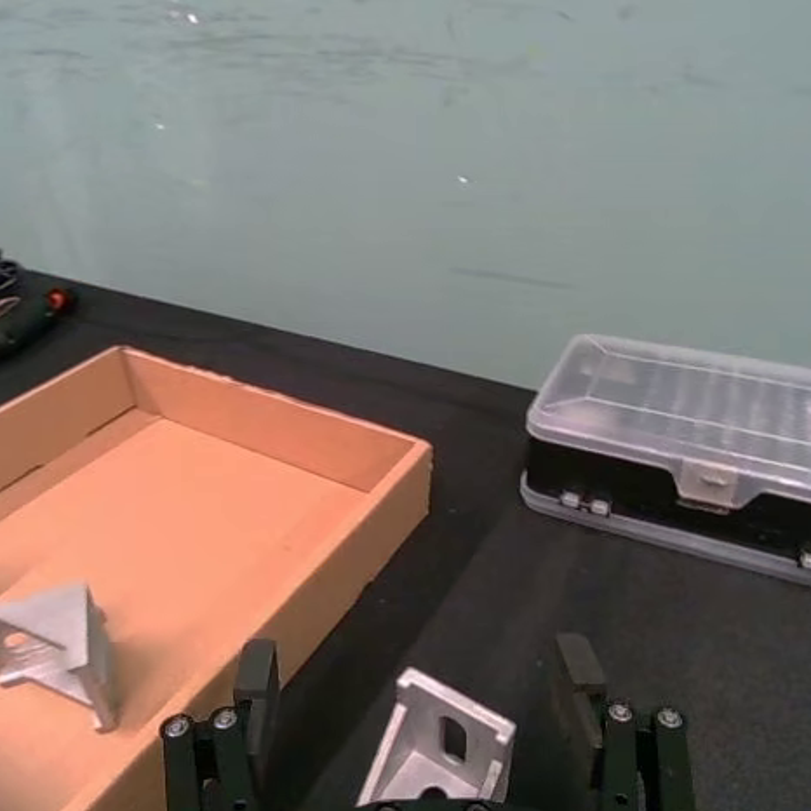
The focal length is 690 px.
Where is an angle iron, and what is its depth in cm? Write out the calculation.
Position in the image: (439, 752)
Edges: (384, 736), (508, 777)
Size in the image = √((508 - 384)² + (777 - 736)²) = 131 px
True size ≈ 3.6 cm
Distance = focal length · true size / size in the image = 690 · 3.6 / 131 = 19.0 cm
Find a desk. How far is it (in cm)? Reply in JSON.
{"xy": [505, 503], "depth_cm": 32.5}
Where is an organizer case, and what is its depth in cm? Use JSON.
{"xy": [731, 444], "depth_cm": 27.5}
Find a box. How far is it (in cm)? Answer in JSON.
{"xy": [331, 444], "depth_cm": 33.5}
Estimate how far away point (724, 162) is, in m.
0.53
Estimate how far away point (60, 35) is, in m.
0.85
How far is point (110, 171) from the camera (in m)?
0.92
